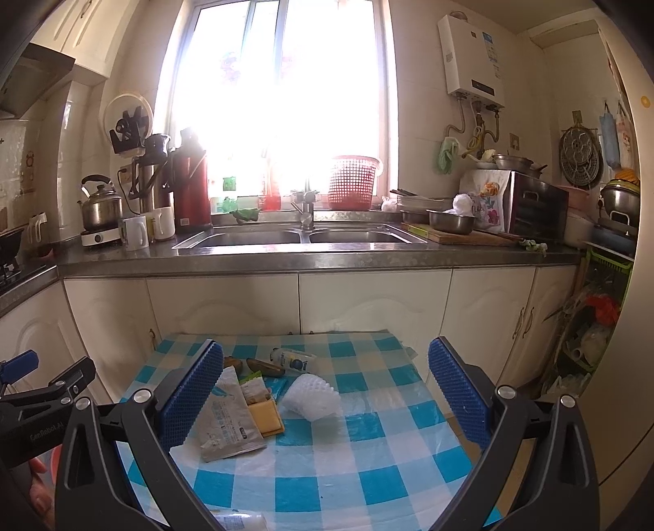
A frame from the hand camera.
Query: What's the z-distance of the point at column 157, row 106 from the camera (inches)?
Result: approx. 31.2 in
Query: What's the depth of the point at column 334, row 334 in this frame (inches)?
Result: approx. 24.4 in
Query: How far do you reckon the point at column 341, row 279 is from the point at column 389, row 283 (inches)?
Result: approx. 4.9 in
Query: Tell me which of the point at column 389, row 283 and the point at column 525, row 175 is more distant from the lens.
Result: the point at column 525, row 175
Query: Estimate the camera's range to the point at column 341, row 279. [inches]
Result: approx. 23.2 in
